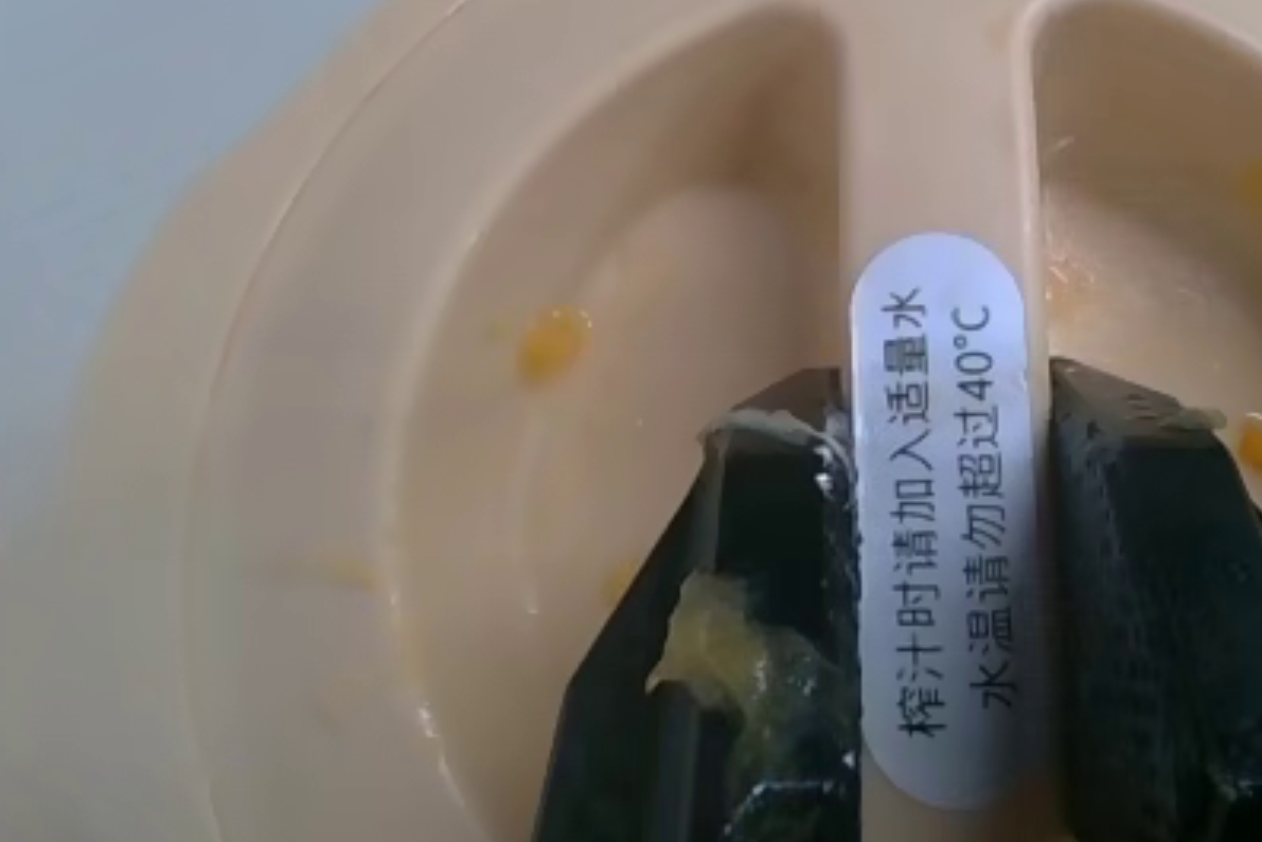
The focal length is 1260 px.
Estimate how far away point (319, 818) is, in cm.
9.3
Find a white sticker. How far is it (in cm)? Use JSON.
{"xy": [958, 710], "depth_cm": 8.3}
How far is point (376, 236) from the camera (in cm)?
10.9
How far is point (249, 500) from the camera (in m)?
0.102
